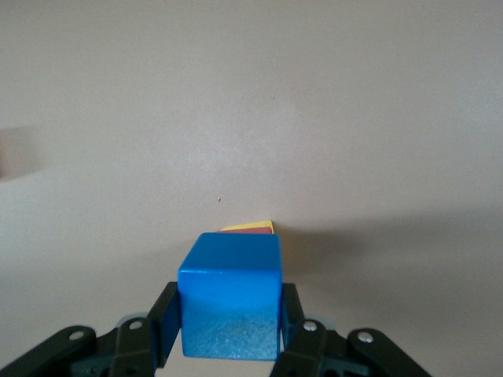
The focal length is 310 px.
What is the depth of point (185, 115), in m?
0.31
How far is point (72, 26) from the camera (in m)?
0.33
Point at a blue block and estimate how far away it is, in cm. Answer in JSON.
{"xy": [229, 274], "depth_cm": 14.2}
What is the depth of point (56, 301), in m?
0.33
